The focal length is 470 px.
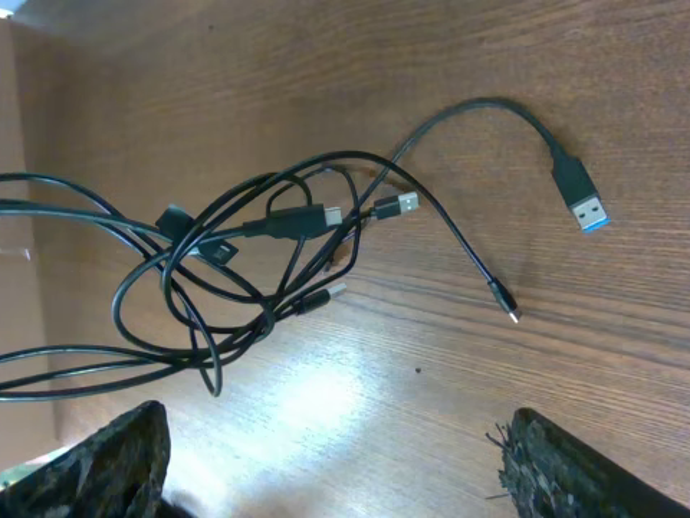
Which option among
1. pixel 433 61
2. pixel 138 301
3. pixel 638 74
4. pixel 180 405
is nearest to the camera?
pixel 638 74

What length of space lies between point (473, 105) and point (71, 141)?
65.8 centimetres

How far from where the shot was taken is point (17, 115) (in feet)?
2.78

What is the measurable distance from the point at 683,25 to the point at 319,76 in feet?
0.76

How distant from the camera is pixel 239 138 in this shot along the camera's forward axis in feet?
1.42

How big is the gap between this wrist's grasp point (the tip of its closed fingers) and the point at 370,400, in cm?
28.1

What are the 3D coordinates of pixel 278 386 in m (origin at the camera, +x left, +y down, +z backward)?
(0.062, 0.119, -0.437)

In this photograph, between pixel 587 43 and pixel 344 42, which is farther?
pixel 344 42

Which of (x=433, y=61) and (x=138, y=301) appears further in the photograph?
(x=138, y=301)

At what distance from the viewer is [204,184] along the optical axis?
1.576ft

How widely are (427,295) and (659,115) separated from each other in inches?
6.48

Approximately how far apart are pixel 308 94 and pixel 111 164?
38.0 centimetres

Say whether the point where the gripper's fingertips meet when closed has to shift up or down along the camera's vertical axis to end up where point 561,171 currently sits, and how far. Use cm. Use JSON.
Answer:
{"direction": "up", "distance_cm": 8.2}

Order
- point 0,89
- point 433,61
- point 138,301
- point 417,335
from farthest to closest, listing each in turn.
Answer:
point 0,89 → point 138,301 → point 417,335 → point 433,61

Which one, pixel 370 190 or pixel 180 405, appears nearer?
pixel 370 190

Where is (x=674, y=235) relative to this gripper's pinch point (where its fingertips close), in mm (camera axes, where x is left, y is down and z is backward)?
(-159, -46, -128)

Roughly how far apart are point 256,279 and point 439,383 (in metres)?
0.20

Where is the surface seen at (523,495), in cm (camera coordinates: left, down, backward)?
(-3.3, 4.4, -8.7)

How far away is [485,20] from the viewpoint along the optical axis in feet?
0.89

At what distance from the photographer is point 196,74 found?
1.537 feet

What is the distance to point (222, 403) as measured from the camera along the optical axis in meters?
0.51

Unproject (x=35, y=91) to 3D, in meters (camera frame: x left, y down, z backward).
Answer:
(0.529, -0.286, -0.786)

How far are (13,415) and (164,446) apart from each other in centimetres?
101.0

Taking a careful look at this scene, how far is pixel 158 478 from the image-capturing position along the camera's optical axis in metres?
0.09

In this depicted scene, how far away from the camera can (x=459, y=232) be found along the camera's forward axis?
0.30 m

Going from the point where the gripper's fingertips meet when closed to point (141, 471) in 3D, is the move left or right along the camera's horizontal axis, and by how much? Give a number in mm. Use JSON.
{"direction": "left", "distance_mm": 35}

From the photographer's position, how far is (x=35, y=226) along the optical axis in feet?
2.84
